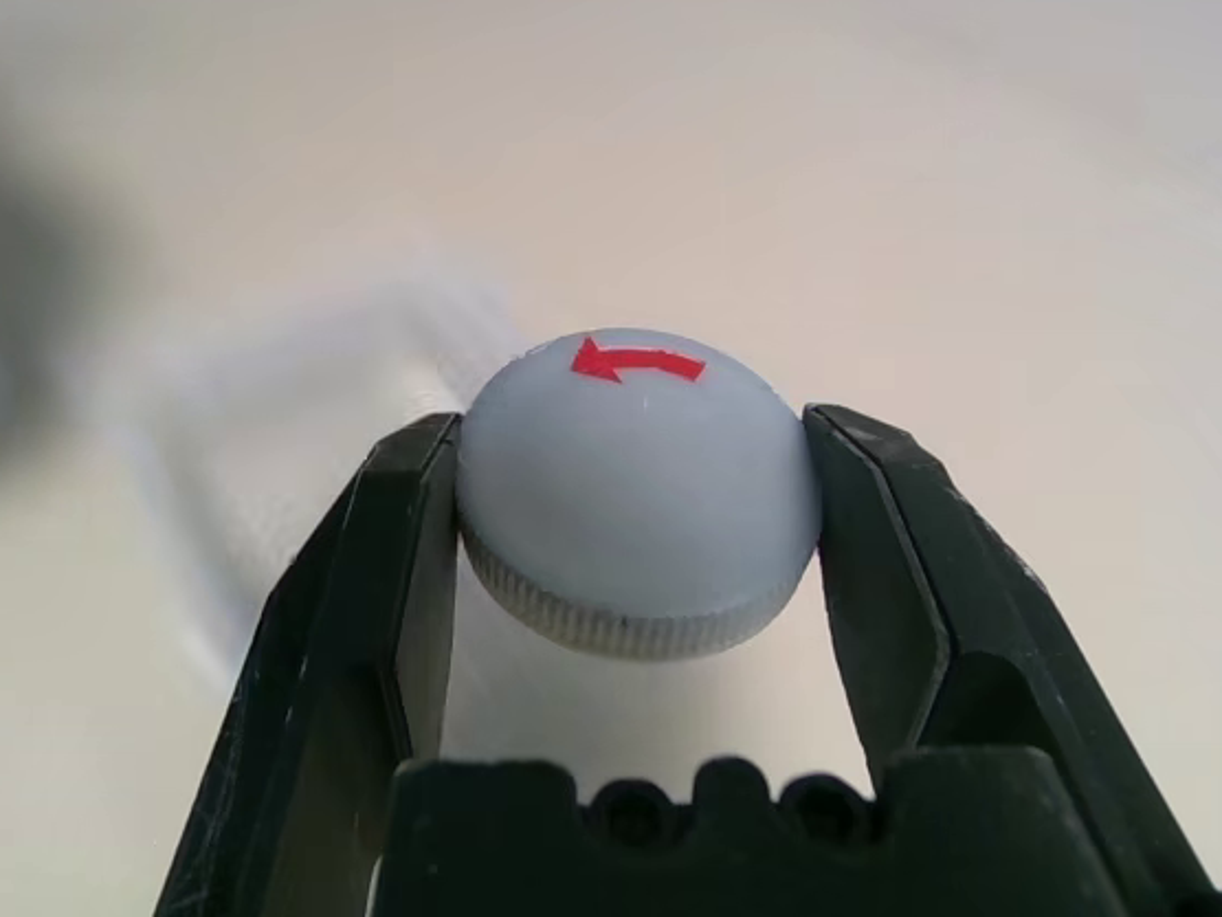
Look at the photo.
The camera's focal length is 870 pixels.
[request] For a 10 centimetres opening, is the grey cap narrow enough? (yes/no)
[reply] yes
